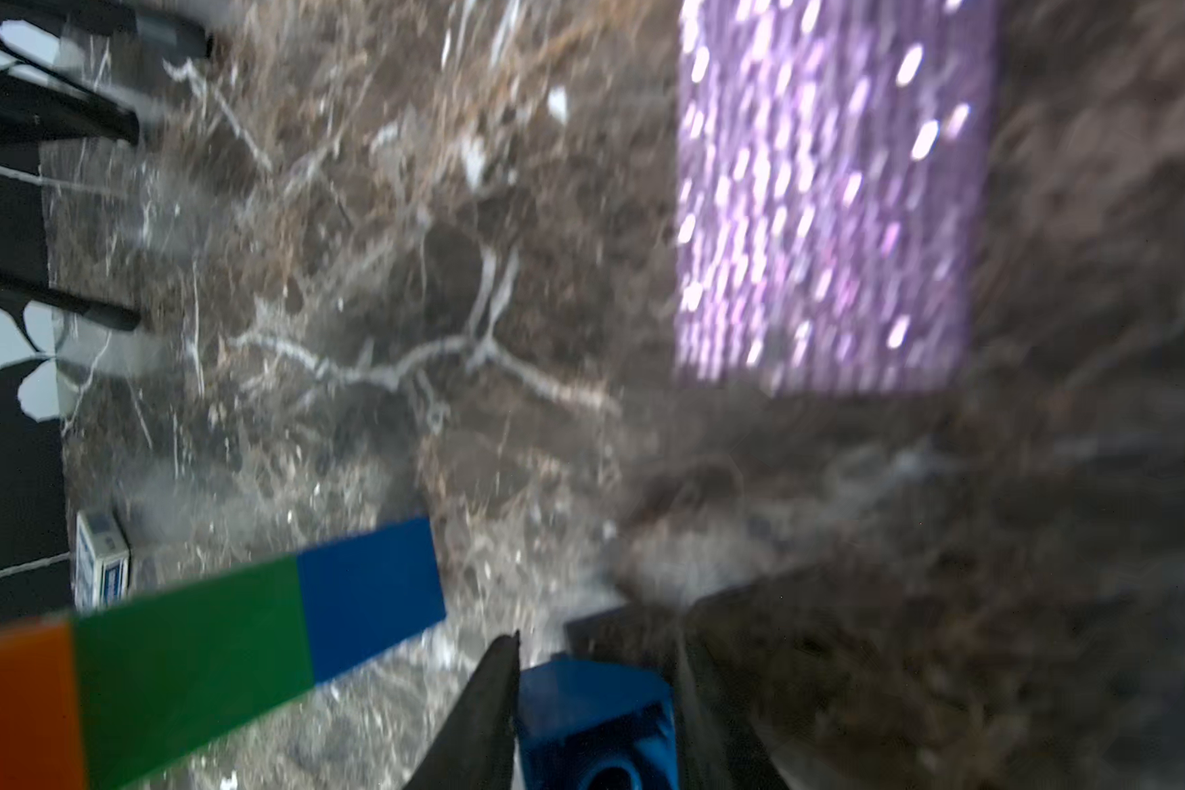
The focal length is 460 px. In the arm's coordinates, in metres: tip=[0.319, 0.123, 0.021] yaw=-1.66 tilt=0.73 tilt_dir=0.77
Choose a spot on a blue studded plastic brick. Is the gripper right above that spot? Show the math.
Blue studded plastic brick: pixel (591, 715)
Spot straight below the gripper: (626, 629)
Error right in the picture ≈ 0.004 m
Error up in the picture ≈ -0.005 m
Picture right, in the arm's axes = (cos(yaw), sin(yaw)) = (cos(-1.66), sin(-1.66)) = (-0.089, -0.996)
Picture up, in the arm's axes = (-sin(yaw), cos(yaw)) = (0.996, -0.089)
Move = error right · picture right + error up · picture up = 0.004 · (-0.089, -0.996) + (-0.005) · (0.996, -0.089) = (-0.005, -0.004) m
New position = tip + move = (0.319, 0.123) + (-0.005, -0.004) = (0.314, 0.119) m
Distance to move = √((-0.005)² + (-0.004)²) = 0.006 m
Lined up (within 0.02 m)? 0.006 < 0.02, so yes
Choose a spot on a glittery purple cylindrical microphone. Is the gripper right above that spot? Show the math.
Glittery purple cylindrical microphone: pixel (829, 190)
Spot straight below the gripper: (626, 629)
Error right in the picture ≈ 0.042 m
Error up in the picture ≈ 0.084 m
Picture right, in the arm's axes = (cos(yaw), sin(yaw)) = (cos(-1.66), sin(-1.66)) = (-0.089, -0.996)
Picture up, in the arm's axes = (-sin(yaw), cos(yaw)) = (0.996, -0.089)
Move = error right · picture right + error up · picture up = 0.042 · (-0.089, -0.996) + 0.084 · (0.996, -0.089) = (0.080, -0.049) m
New position = tip + move = (0.319, 0.123) + (0.080, -0.049) = (0.399, 0.074) m
Distance to move = √(0.080² + (-0.049)²) = 0.094 m
Lined up (within 0.02 m)? 0.094 ≥ 0.02, so no
